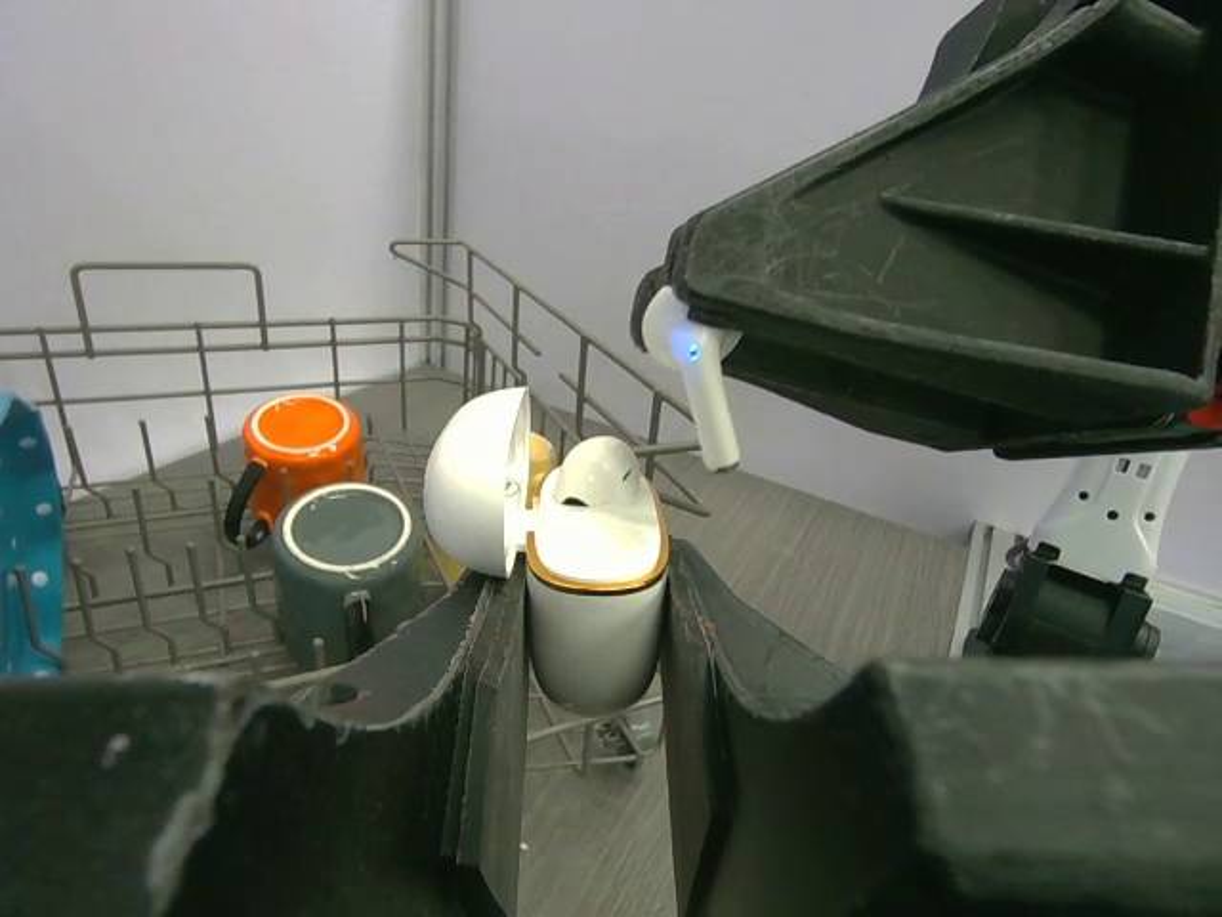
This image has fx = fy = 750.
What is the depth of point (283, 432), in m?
0.545
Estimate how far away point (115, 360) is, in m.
0.685
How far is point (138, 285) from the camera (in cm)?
68.1
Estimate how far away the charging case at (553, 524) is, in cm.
12.3
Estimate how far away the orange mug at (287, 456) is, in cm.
52.4
